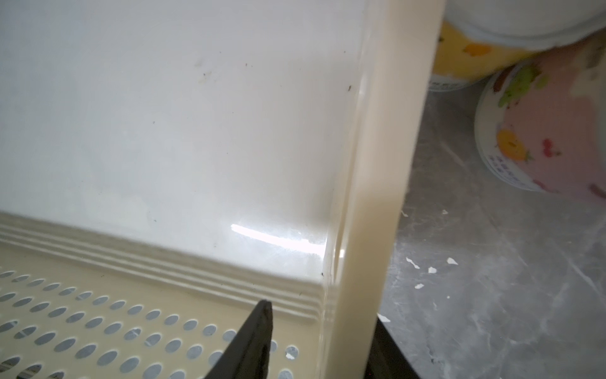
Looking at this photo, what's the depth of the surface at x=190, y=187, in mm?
154
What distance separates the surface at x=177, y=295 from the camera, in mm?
145
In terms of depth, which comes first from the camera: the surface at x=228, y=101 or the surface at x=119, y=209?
surface at x=228, y=101
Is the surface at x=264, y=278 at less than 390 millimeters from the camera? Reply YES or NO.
YES
